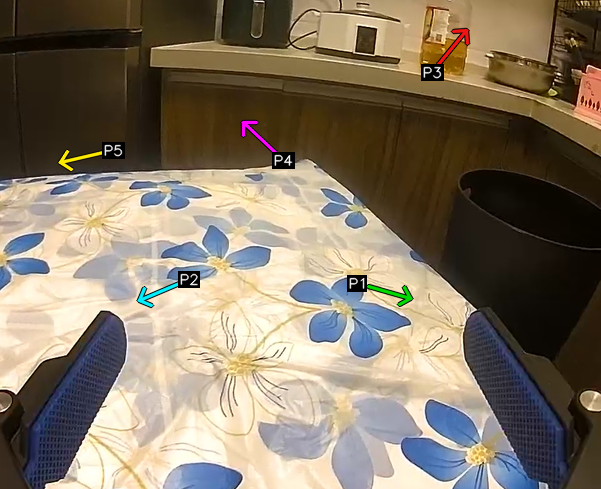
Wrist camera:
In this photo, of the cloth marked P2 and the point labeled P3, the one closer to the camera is the cloth marked P2.
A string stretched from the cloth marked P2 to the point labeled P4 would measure 0.751 m.
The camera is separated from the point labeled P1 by 0.377 m.
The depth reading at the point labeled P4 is 0.971 m.
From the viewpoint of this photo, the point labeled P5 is 0.917 m away.
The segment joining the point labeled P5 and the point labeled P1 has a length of 0.946 m.
